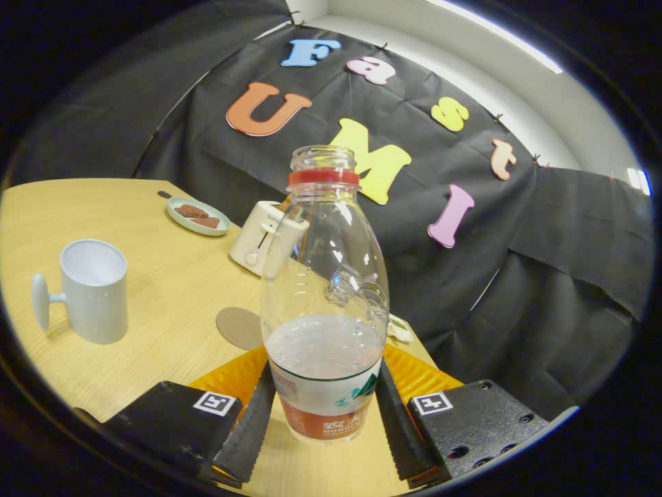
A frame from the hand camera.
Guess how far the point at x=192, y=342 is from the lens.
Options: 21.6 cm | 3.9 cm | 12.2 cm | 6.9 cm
21.6 cm
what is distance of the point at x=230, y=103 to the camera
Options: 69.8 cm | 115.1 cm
69.8 cm
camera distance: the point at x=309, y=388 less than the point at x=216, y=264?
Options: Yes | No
Yes
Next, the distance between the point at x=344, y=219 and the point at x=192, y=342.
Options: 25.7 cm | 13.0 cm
25.7 cm
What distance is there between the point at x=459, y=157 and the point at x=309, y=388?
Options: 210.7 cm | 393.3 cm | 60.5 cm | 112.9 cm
112.9 cm
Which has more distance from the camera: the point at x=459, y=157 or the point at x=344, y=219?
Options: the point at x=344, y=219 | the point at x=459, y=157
the point at x=459, y=157
